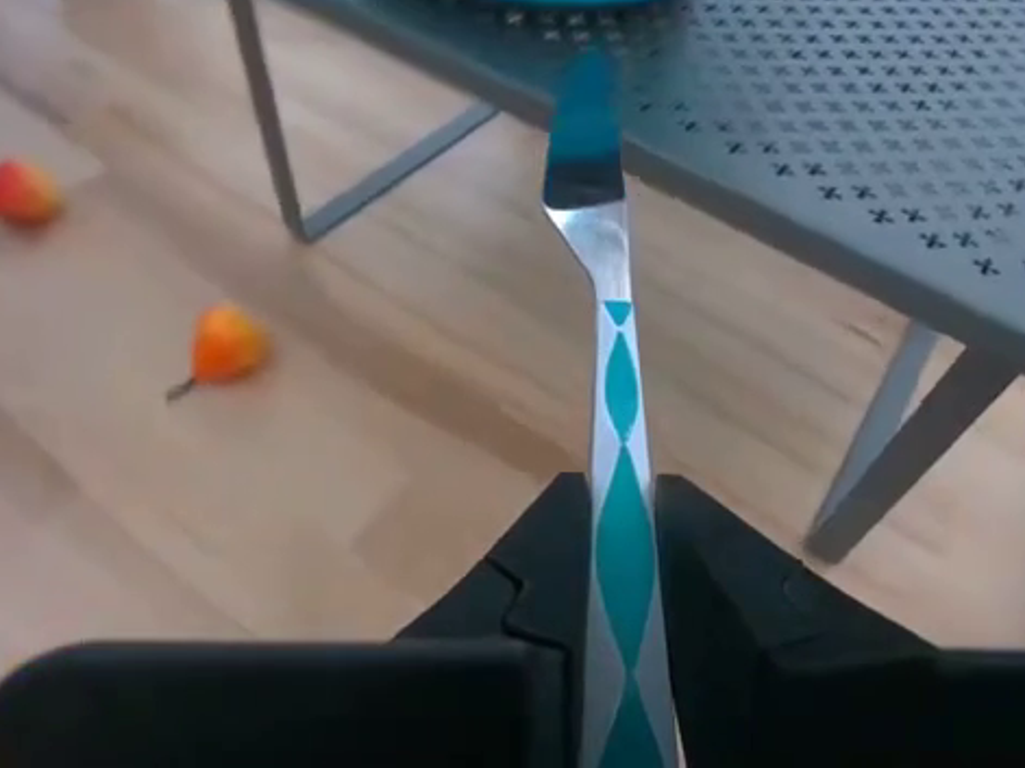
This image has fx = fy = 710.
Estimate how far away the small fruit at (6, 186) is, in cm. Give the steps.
Real size ≈ 3.0 cm
Edge pixels: (4, 162), (11, 223)
Apparent size = √((11 - 4)² + (223 - 162)²) = 61 px
Distance = focal length · real size / apparent size = 710 · 3.0 / 61 = 34.9 cm
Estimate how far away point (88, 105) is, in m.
0.437
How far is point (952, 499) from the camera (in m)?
0.333
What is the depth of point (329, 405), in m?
0.329
